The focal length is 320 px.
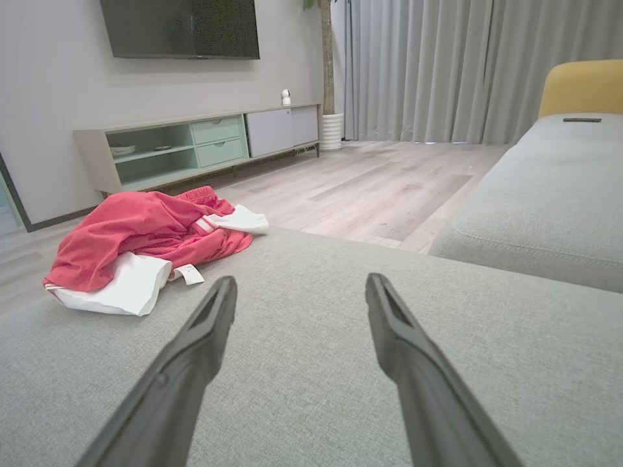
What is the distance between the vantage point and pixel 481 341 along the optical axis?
0.833 ft

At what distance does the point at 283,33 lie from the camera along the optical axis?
10.273ft

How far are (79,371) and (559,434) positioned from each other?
1.191 ft

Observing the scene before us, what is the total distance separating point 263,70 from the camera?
3.01 meters

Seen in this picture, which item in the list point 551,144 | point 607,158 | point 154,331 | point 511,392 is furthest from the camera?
point 551,144

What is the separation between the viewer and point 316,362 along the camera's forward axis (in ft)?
0.81

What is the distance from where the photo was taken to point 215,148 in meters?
2.29

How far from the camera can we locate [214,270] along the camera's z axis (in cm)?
41.1

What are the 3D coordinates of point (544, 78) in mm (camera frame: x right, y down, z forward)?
(2085, -1387, 2998)

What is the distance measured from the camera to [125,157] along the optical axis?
188.3cm

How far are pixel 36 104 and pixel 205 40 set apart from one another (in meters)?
1.23

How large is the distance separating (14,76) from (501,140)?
3.89 meters

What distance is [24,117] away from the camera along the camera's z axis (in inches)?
66.70

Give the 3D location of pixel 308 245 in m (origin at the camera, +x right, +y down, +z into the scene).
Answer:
(-0.005, 0.018, 0.478)

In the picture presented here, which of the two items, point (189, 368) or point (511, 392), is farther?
point (511, 392)

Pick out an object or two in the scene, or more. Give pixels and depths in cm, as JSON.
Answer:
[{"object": "garment", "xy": [139, 236], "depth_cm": 39.0}, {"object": "yellow backrest", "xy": [620, 84], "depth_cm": 205.0}]

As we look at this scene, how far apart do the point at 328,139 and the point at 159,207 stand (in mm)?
3330

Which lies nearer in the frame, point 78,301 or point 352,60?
point 78,301
